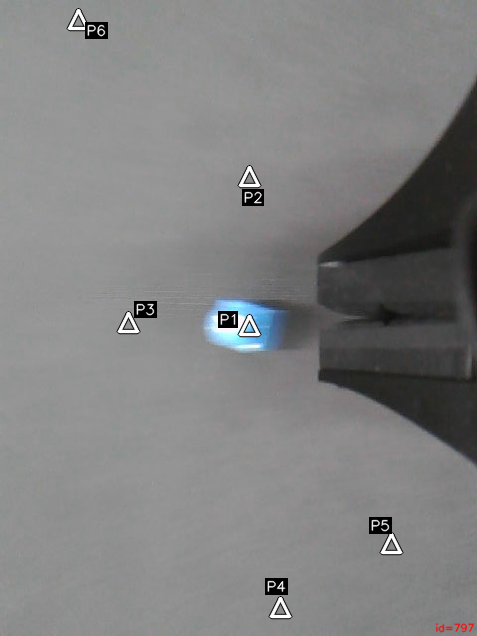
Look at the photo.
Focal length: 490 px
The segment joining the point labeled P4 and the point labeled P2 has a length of 32 cm.
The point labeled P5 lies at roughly 33 cm from the camera.
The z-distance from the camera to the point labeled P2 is 38 cm.
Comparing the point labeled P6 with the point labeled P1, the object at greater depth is the point labeled P6.
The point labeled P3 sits 42 cm from the camera.
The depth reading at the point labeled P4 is 36 cm.
